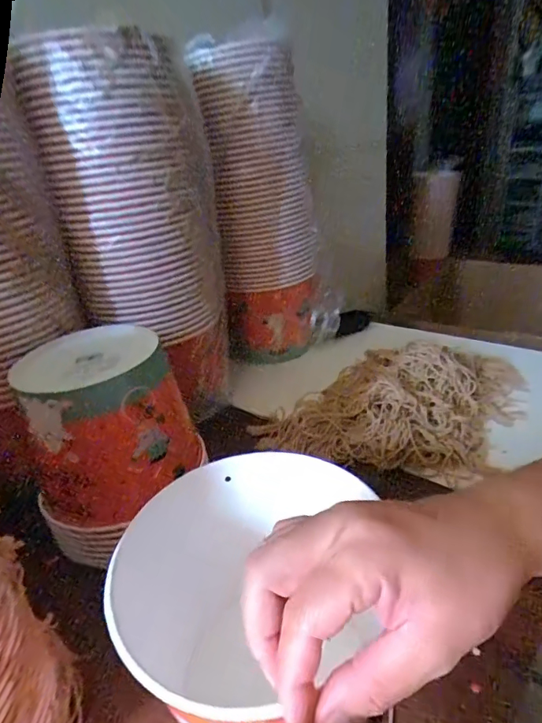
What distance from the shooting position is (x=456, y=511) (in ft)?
0.633

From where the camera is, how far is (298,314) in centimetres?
71.6

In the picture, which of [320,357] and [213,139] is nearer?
[213,139]

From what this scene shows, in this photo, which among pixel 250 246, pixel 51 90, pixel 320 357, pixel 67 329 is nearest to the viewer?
pixel 51 90

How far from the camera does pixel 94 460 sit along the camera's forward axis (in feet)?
1.226

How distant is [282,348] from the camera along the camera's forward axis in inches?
28.95

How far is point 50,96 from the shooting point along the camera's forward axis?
1.314ft

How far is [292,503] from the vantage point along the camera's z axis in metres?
0.321

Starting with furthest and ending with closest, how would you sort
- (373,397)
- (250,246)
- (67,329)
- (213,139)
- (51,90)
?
(250,246) > (213,139) > (373,397) > (67,329) > (51,90)

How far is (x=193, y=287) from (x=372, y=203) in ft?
1.012

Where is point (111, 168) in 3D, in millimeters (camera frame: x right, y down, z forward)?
(-156, -189, 436)

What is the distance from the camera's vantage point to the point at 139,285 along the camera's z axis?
0.496 meters

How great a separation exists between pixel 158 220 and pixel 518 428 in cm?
48.5

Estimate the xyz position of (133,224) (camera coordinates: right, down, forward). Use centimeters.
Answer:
(-14.6, -14.5, 47.3)

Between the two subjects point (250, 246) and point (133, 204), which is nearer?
point (133, 204)

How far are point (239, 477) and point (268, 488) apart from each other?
0.90 inches

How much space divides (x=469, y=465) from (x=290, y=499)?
0.828 ft

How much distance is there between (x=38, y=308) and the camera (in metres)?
0.432

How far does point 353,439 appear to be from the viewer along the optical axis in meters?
0.514

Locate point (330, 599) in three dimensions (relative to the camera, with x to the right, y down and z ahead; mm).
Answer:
(22, 89, 167)

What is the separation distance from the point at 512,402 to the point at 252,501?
41.3cm

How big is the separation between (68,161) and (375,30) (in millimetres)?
309
